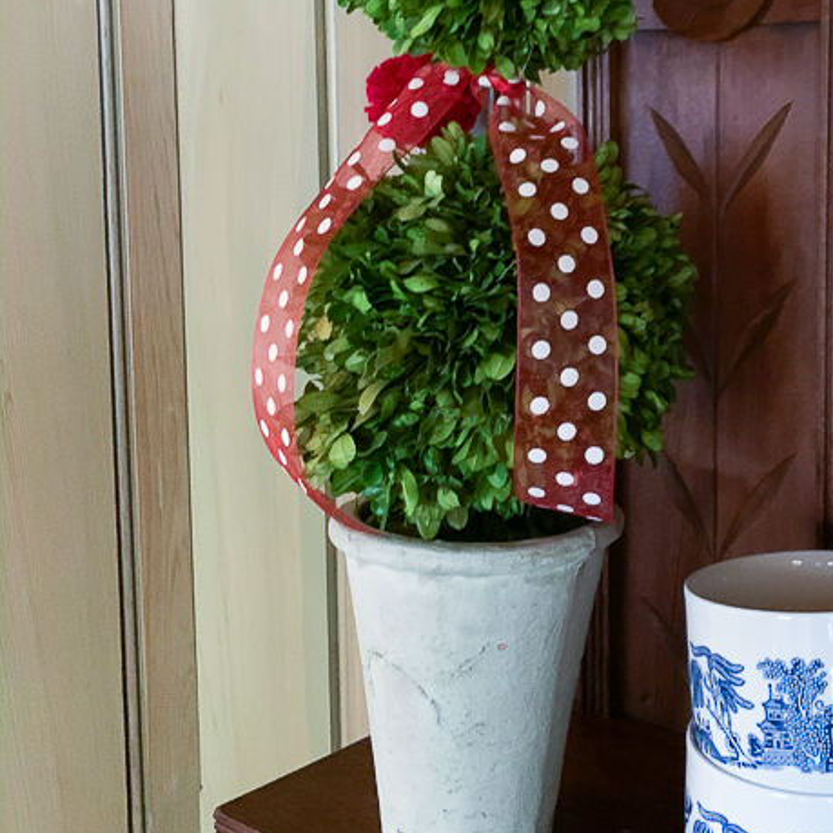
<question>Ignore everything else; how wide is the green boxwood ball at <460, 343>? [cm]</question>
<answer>14.3</answer>
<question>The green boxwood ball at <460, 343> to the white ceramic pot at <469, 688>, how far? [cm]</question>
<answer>11.9</answer>
